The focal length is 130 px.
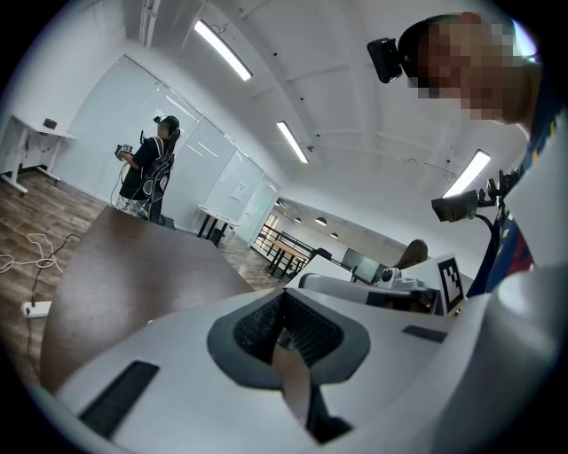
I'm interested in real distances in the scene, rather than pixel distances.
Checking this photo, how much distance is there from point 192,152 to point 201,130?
499mm

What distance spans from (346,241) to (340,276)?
6040mm

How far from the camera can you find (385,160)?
255.6 cm

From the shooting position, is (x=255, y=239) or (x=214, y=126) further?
(x=255, y=239)

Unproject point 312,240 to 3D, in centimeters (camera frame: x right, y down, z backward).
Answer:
(132.0, 73.0, -590.8)

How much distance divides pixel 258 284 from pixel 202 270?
6.202 ft

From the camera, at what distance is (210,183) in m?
2.753

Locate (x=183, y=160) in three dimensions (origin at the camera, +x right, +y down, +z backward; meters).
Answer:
(-1.970, -1.273, -2.113)

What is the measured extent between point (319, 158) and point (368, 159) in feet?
4.518

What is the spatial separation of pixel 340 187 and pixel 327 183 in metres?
0.447

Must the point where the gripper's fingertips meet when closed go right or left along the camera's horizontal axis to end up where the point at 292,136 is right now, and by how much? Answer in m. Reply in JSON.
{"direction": "right", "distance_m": 0.168}

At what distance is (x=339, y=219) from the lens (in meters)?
3.541

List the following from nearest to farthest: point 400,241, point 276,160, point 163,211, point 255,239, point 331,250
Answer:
point 163,211 < point 400,241 < point 276,160 < point 255,239 < point 331,250

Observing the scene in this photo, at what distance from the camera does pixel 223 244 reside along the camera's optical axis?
3.302 meters

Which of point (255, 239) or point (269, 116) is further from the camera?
point (255, 239)

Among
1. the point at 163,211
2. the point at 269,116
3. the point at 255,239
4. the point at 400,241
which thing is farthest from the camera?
the point at 255,239

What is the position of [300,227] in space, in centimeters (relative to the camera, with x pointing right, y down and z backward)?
(79.4, 13.4, -623.8)

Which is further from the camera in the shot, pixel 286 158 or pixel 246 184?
pixel 286 158

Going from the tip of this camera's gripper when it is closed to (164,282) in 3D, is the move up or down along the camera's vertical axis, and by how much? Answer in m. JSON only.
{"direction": "down", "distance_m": 0.162}

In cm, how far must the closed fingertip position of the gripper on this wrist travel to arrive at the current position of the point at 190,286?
55.4

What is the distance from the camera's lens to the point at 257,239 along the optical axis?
497.4cm

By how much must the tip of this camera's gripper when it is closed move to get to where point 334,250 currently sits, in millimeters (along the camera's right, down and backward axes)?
(2249, 1107, -5580)

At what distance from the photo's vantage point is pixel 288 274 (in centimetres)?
365.0

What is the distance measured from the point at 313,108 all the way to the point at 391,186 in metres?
2.817

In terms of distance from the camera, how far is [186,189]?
7.874ft

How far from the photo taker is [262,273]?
9.331 feet

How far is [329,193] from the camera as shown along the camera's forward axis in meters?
3.773
